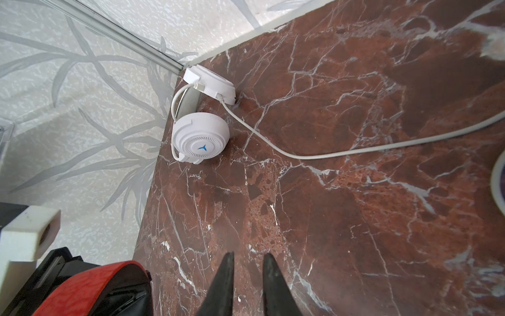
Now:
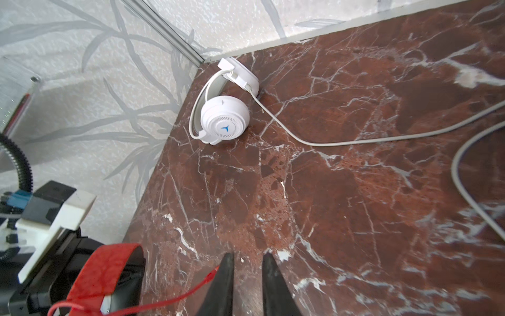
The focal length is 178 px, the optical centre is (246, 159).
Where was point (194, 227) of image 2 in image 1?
[190, 257]
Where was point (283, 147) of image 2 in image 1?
[268, 162]
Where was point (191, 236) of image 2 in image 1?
[188, 268]
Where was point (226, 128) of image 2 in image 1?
[204, 147]
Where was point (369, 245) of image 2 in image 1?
[383, 291]
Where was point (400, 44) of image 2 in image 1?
[396, 12]
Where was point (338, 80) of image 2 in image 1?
[322, 72]
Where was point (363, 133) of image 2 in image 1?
[361, 139]
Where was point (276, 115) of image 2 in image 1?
[257, 124]
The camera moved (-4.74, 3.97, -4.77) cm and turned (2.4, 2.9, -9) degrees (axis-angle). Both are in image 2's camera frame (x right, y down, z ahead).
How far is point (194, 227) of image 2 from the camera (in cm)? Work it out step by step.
Match in image 1: (190, 257)
Lens distortion: small, but non-square pixels can throw off triangulation
Depth by eye ≈ 40.1 cm
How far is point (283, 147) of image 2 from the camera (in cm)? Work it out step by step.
Match in image 1: (268, 162)
Lens distortion: small
With the camera's turn undone = (268, 162) rotated by (-2.4, -2.9, 9) degrees = (258, 172)
Shift in x = 258 - 283 = -25 px
Pixels from centre = 258 - 246 = 12 px
Depth = (focal length · move right - pixels from centre · move ahead) / shift = (178 · (-4.74) - 12 · (-4.77)) / (-25) = (-843.72 - (-57.24)) / (-25) = -786.48 / (-25) = 31.5 cm
